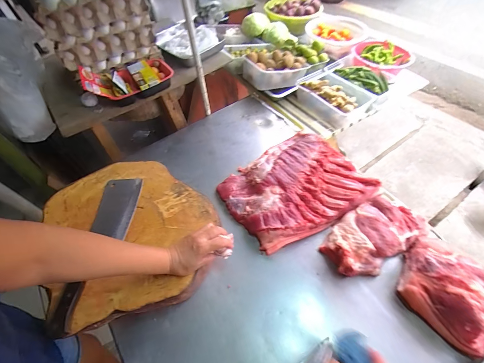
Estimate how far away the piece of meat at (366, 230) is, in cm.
62.9
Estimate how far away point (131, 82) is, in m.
0.769
